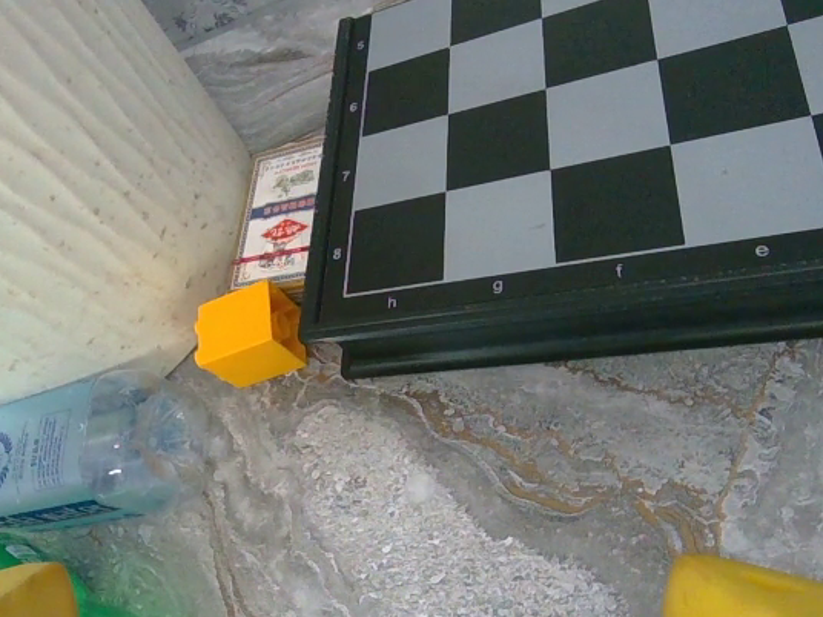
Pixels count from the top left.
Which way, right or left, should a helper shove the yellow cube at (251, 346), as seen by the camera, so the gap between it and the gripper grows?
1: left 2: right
1
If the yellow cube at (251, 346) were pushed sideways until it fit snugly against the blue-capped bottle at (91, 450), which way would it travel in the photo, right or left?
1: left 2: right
1
